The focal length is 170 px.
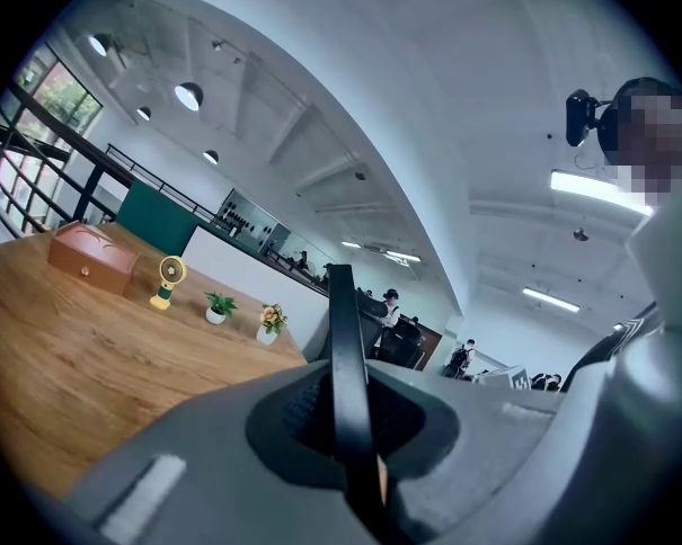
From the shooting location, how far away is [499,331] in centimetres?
303.6

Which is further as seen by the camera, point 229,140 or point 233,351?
point 229,140

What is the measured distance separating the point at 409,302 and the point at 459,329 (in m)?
1.606

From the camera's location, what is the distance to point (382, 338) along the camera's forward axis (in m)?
1.756

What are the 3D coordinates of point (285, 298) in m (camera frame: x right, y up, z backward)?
(-0.348, -0.167, -1.038)

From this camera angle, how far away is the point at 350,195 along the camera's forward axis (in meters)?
4.342

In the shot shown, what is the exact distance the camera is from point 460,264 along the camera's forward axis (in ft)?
9.148

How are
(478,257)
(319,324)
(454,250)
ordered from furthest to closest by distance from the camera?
1. (478,257)
2. (454,250)
3. (319,324)

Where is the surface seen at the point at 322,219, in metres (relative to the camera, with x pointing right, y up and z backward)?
(-0.664, 1.969, -6.082)

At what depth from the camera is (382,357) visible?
1668 mm

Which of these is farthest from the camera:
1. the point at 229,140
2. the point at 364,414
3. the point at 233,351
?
the point at 229,140

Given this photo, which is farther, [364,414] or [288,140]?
[288,140]

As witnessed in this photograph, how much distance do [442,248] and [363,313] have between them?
164.5 cm

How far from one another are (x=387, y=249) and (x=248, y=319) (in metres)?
5.182

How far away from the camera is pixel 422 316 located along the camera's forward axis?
447.3cm

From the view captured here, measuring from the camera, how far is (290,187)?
538.8 centimetres

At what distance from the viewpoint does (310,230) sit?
236.73 inches

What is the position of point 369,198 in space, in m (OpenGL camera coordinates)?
(0.698, 1.852, -4.034)

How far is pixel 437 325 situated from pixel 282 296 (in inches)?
175.64

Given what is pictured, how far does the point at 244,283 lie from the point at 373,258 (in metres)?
5.459

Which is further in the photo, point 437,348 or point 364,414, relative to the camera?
point 437,348

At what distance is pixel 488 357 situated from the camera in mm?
2993

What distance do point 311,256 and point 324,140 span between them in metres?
3.731
